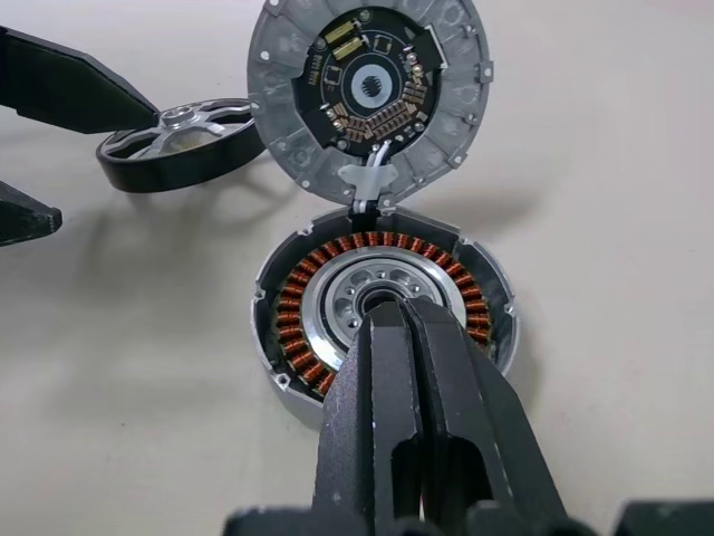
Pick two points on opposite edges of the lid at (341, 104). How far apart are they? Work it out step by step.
Physical size ≈ 8.9 cm
Endpoints: (251, 104), (485, 104)
Size in pixels = 485 − 251 = 234 px
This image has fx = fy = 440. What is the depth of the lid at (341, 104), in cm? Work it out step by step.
Distance = focal length × physical size ÷ size in pixels = 440 × 8.9 ÷ 234 = 16.7 cm
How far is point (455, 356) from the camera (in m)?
0.07
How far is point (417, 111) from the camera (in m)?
0.17
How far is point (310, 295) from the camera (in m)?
0.16
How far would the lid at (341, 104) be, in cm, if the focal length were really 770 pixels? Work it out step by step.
Distance = focal length × physical size ÷ size in pixels = 770 × 8.9 ÷ 234 = 29.3 cm
